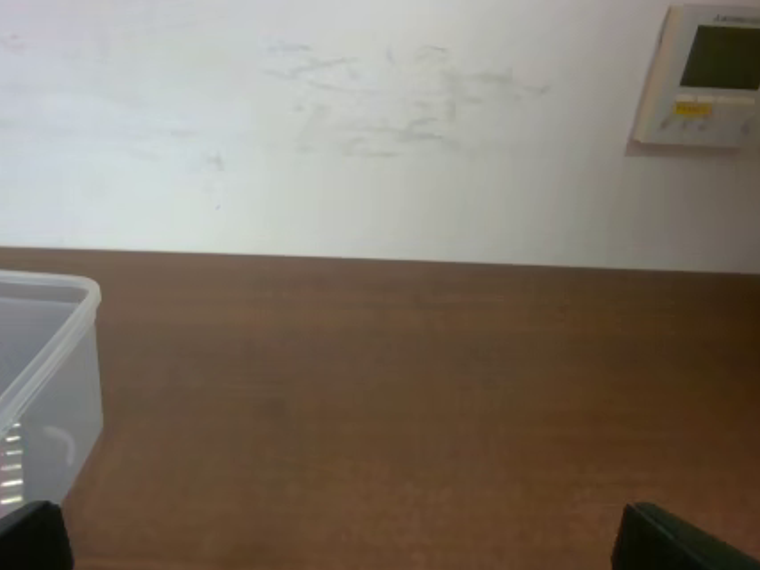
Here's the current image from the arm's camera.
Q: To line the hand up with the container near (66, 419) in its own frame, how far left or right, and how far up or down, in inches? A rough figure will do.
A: 6 inches left and 4 inches down
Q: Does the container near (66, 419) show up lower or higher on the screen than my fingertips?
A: higher
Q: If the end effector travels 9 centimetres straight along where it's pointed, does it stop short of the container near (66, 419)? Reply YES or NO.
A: YES
